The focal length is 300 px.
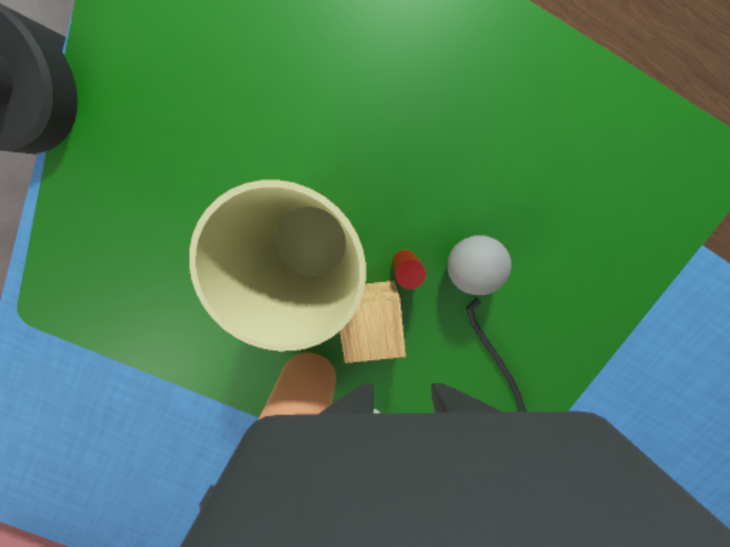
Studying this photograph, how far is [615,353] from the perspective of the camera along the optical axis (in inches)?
10.09

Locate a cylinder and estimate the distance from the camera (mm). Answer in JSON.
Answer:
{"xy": [408, 269], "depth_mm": 202}

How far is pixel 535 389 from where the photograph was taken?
0.266 m

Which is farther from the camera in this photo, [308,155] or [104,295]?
[104,295]

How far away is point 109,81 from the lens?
20.4 centimetres

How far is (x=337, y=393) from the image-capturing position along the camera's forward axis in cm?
26.9

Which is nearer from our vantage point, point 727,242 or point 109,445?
point 109,445

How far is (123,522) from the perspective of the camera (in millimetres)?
313

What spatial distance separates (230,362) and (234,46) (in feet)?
0.789

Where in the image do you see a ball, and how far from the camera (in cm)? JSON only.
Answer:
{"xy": [479, 265], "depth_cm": 19.4}

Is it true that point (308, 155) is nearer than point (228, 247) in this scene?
No

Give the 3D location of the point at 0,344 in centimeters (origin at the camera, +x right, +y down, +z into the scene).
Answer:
(-31.7, 6.1, 25.9)

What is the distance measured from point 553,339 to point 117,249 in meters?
0.365

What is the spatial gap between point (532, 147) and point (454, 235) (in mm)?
82

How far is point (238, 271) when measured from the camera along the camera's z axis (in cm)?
17.9

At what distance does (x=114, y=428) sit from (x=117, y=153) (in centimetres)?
25.0

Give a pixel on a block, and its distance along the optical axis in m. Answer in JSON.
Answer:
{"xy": [375, 325], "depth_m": 0.204}

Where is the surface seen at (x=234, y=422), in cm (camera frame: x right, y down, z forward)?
(-12.2, 14.0, 27.9)

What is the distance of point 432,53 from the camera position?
198 mm

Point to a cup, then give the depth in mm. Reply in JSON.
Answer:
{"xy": [277, 265], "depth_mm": 222}

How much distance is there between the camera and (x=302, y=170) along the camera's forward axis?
0.717 feet
